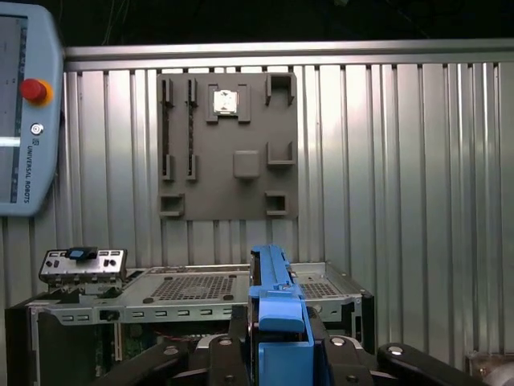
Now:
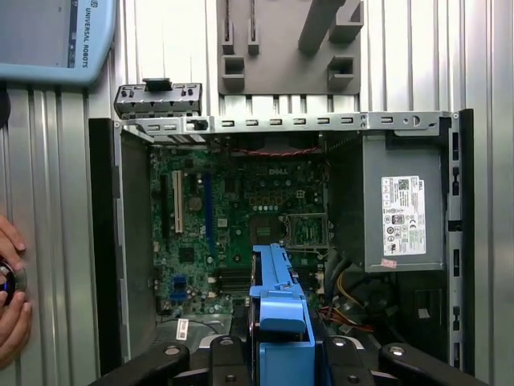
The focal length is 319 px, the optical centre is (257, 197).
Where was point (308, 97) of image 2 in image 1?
[248, 223]
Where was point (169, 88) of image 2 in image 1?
[94, 256]
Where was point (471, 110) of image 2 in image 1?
[371, 298]
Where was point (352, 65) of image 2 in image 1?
[285, 202]
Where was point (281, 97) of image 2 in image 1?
[221, 223]
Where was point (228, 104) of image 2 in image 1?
[169, 230]
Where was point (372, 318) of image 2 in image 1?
out of view
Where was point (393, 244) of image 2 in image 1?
out of view
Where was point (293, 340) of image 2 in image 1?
on the gripper
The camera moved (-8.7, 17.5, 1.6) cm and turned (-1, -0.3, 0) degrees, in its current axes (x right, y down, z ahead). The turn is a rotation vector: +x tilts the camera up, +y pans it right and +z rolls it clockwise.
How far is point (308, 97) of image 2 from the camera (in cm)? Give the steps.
Same point in image 1: (248, 223)
Lens distortion: small
With the camera's turn undone = (248, 223) rotated by (1, 0.3, 0) degrees = (250, 217)
Shift in y = 217 − 97 = 120 px
Pixels from centre = 217 − 197 = 20 px
Depth = (focal length × move down − pixels from centre × move ahead) / shift = (319 × 17.5 − 20 × 1.6) / 120 = (5582.5 − 32) / 120 = 5550.5 / 120 = 46.3 cm
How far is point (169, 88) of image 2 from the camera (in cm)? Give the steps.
Same point in image 1: (94, 256)
Lens distortion: small
With the camera's turn undone = (94, 256) rotated by (1, 0.3, 0) degrees = (97, 250)
Shift in y = 250 − 88 = 162 px
Pixels from centre = 250 − 197 = 53 px
Depth = (focal length × move down − pixels from centre × move ahead) / shift = (319 × 17.5 − 53 × 1.6) / 162 = (5582.5 − 84.8) / 162 = 5497.7 / 162 = 33.9 cm
